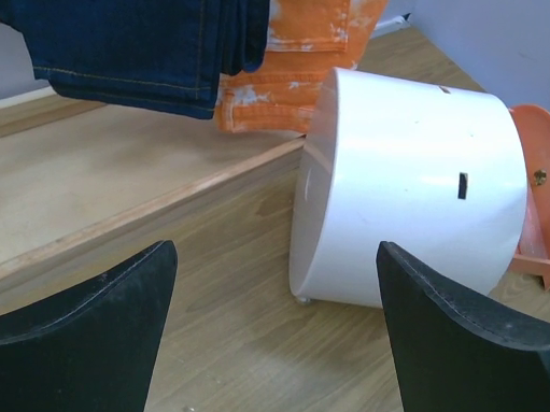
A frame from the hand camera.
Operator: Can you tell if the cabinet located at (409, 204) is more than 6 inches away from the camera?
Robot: Yes
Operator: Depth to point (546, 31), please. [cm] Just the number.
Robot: 71.6
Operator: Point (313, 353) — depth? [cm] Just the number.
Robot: 48.6
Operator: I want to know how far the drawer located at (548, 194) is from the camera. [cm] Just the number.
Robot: 38.8
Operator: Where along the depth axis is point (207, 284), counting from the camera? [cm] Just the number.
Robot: 51.0
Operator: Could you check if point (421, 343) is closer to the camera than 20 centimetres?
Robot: Yes
